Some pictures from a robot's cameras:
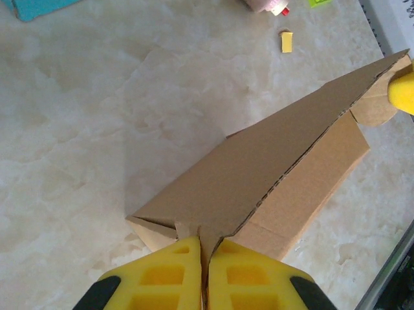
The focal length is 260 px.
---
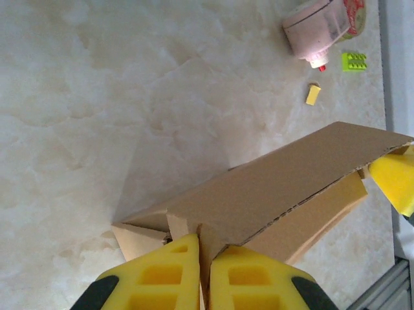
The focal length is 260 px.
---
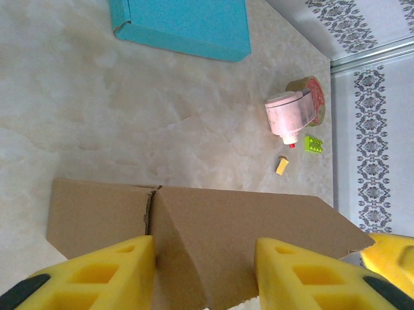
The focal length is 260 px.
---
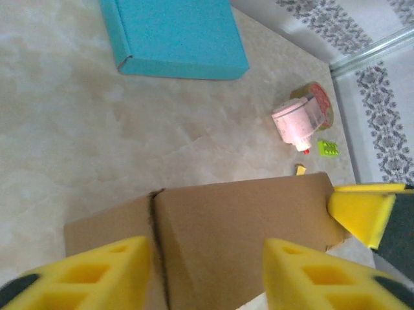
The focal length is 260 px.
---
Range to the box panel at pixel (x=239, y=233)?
4.7in

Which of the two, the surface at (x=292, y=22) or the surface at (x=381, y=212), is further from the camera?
the surface at (x=292, y=22)

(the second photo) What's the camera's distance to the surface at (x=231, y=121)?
12.5in

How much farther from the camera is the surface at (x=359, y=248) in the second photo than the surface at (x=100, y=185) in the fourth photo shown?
10.3in

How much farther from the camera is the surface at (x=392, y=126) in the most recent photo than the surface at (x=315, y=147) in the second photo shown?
19.1in

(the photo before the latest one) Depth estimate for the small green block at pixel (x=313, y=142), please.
21.7in

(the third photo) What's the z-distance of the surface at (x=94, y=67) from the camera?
9.5in

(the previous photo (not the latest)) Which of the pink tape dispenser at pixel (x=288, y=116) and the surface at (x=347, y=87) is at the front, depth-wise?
the pink tape dispenser at pixel (x=288, y=116)

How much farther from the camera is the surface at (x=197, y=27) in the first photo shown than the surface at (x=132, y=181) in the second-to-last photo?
2.5in

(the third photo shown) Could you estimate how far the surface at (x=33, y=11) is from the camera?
8.2in

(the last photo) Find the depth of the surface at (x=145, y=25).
10.7in

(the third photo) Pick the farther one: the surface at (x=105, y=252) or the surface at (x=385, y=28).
the surface at (x=385, y=28)

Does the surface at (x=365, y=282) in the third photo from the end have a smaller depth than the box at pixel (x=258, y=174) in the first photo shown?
no

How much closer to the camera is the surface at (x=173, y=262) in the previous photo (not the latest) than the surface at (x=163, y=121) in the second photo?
7.1in

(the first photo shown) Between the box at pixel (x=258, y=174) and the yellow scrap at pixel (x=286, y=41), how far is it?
14.0in

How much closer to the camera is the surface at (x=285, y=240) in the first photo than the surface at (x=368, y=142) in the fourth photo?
21.3in

